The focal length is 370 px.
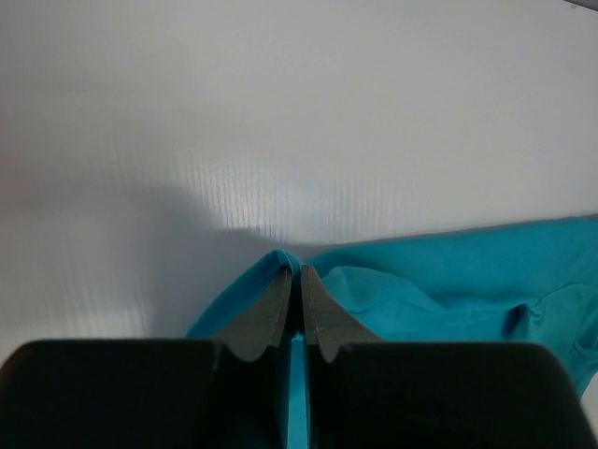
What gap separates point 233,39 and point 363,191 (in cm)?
12.5

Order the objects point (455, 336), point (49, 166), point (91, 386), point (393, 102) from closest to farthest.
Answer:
point (91, 386) < point (49, 166) < point (393, 102) < point (455, 336)

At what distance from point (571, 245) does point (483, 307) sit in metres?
0.167

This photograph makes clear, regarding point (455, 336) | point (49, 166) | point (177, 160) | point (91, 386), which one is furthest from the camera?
point (455, 336)

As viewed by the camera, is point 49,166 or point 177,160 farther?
point 177,160

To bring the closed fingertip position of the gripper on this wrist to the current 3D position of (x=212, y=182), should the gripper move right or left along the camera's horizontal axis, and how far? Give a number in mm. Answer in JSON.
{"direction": "left", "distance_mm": 48}

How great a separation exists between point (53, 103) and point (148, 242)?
78 mm

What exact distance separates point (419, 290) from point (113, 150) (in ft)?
0.747

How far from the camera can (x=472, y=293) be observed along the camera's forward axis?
32.6 centimetres

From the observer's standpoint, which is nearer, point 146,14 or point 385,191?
point 146,14

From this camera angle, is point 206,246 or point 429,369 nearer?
point 429,369

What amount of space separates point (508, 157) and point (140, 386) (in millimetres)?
365

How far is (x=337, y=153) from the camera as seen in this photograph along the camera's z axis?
0.786ft

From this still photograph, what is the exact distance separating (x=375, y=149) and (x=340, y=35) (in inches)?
2.96

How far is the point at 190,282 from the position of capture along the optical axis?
0.696ft

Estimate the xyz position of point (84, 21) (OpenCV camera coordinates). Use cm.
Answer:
(-9.8, -9.4, 16.4)

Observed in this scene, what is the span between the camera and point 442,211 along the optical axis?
0.298 metres

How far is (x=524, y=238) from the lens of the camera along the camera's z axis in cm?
35.8

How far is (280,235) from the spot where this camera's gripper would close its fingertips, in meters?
0.085

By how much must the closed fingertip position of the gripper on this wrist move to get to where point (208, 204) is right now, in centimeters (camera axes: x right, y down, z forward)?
(-5.0, -3.2, 5.8)

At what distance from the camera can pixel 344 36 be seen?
224 millimetres

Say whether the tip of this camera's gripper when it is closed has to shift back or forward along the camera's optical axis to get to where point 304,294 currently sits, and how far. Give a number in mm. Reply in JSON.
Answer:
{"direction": "back", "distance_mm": 42}

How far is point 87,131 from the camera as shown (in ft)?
0.566

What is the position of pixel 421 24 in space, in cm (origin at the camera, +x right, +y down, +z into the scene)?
(8.3, -14.1, 25.0)

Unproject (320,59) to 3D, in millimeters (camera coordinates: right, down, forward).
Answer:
(12, -103, 220)

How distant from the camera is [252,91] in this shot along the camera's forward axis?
8.07 inches

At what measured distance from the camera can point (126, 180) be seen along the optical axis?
0.185 m
